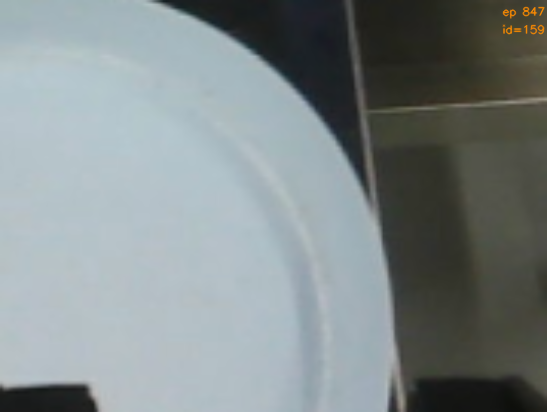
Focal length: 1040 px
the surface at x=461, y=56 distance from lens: 78.3 cm
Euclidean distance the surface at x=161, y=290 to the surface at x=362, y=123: 7.0 cm
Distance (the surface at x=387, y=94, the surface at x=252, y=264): 52.2 cm
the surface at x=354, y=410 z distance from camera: 23.1 cm
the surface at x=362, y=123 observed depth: 27.7 cm
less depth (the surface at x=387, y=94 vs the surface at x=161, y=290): The surface at x=161, y=290
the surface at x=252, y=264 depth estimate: 25.8 cm
